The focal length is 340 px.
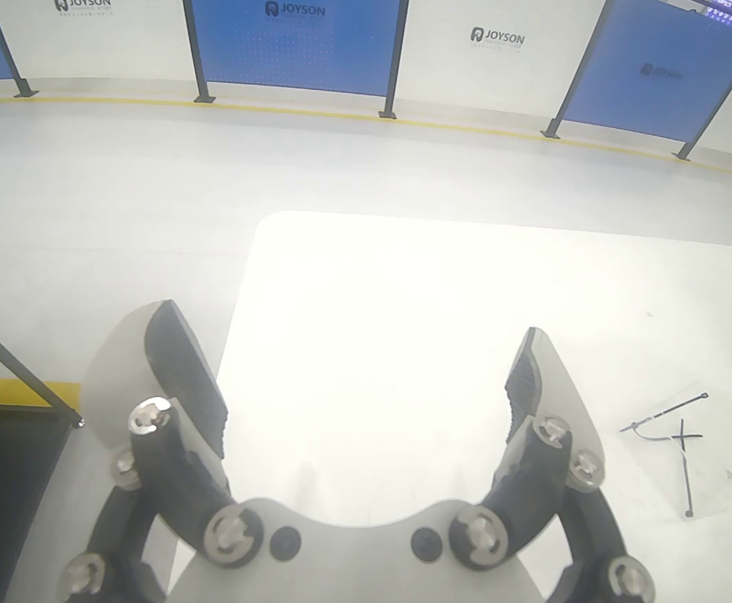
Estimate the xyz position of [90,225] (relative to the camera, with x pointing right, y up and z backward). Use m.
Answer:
(-1.282, 0.356, -1.490)

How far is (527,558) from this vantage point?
0.228m

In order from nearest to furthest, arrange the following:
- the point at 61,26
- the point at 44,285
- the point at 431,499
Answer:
the point at 431,499
the point at 44,285
the point at 61,26

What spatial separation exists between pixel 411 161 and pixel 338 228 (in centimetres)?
198.4

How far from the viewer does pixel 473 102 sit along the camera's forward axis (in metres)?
2.750

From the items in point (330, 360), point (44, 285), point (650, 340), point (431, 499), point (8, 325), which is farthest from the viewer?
point (44, 285)

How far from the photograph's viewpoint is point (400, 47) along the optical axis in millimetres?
2436

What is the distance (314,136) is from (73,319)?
1.859 m

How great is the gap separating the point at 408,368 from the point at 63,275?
1.595m

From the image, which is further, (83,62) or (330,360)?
(83,62)

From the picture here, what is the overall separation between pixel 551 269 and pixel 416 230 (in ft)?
0.647

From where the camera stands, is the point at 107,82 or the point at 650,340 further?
the point at 107,82

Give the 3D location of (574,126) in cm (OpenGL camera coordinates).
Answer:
(182.5, 153.8, -290.9)

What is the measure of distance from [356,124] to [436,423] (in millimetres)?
2734

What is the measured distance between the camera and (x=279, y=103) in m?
2.675

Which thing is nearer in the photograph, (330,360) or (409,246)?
(330,360)

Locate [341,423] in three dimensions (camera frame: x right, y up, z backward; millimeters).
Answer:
(-21, -105, -284)

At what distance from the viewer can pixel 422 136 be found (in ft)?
8.418

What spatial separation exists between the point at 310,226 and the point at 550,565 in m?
0.441

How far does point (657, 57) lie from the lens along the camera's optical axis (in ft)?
8.145

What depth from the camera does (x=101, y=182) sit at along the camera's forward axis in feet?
5.654

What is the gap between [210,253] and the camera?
145.5 cm

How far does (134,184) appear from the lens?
1.744 m
